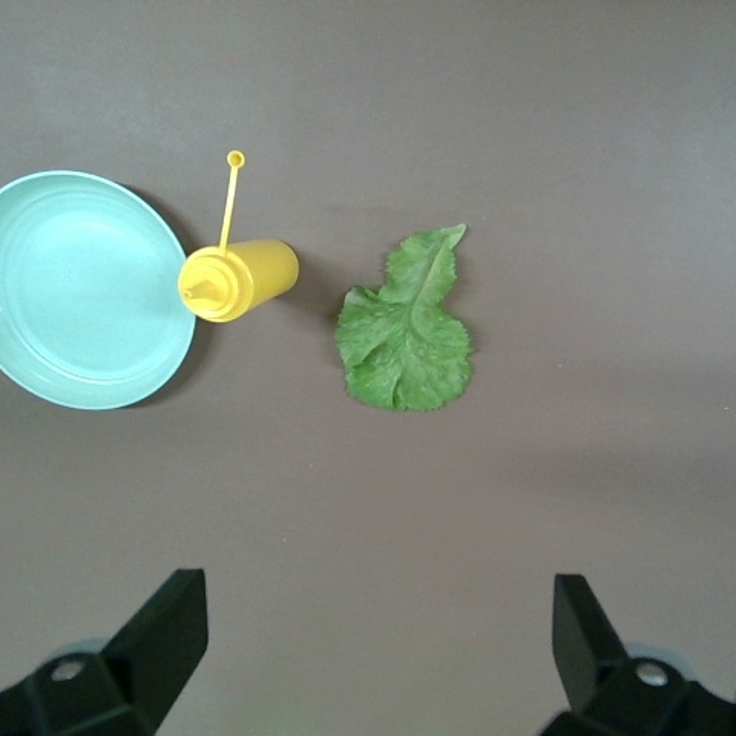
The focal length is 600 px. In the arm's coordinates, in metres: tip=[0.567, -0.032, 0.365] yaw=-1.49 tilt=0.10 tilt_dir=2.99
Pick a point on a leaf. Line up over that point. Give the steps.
Leaf: at (405, 348)
Spot straight below the gripper: (417, 351)
Gap right in the picture ≈ -0.010 m
Gap up in the picture ≈ 0.003 m
Picture right, in the arm's axes = (cos(yaw), sin(yaw)) = (cos(-1.49), sin(-1.49)) = (0.081, -0.997)
Picture up, in the arm's axes = (-sin(yaw), cos(yaw)) = (0.997, 0.081)
Move = gap right · picture right + gap up · picture up = -0.010 · (0.081, -0.997) + 0.003 · (0.997, 0.081) = (0.002, 0.010) m
Target = tip + move = (0.567, -0.032) + (0.002, 0.010) = (0.569, -0.022) m
Distance to move = √(0.002² + 0.010²) = 0.010 m
Lined up to begin with (within 0.02 m)? 0.010 < 0.02, so yes
